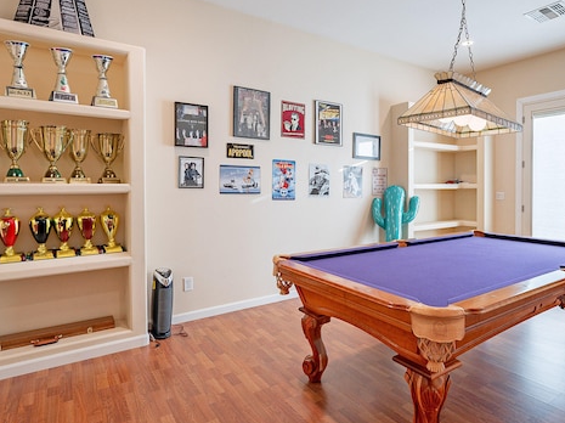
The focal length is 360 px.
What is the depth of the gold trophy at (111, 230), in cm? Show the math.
Edges: (108, 207), (113, 253)
Actual size ≈ 37.3 cm
Size in the image = √((113 − 108)² + (253 − 207)²) = 46 px
Depth = focal length × actual size / size in the image = 360 × 37.3 / 46 = 291.9 cm
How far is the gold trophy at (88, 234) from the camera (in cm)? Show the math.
Edges: (85, 208), (89, 254)
Actual size ≈ 36.4 cm
Size in the image = √((89 − 85)² + (254 − 208)²) = 46 px
Depth = focal length × actual size / size in the image = 360 × 36.4 / 46 = 284.9 cm
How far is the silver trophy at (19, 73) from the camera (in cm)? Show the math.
Edges: (20, 41), (19, 97)
Actual size ≈ 38.7 cm
Size in the image = √((20 − 19)² + (97 − 41)²) = 56 px
Depth = focal length × actual size / size in the image = 360 × 38.7 / 56 = 248.8 cm
